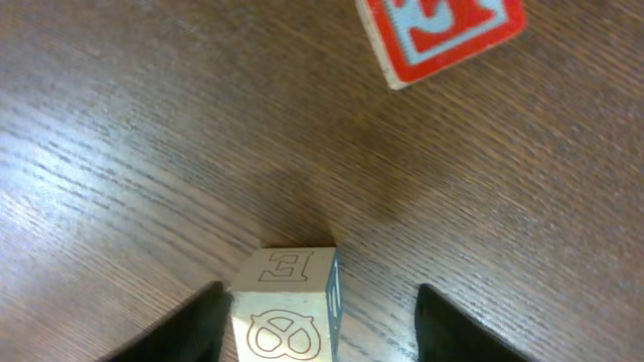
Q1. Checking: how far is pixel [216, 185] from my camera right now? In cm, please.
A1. 12.6 cm.

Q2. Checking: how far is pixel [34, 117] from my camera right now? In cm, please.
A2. 13.2 cm.

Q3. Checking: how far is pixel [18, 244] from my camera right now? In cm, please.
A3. 14.8 cm.

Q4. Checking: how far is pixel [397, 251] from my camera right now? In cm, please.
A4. 12.1 cm.

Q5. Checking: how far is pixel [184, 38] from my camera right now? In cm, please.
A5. 11.6 cm.

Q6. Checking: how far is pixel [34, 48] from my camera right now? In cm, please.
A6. 12.6 cm.

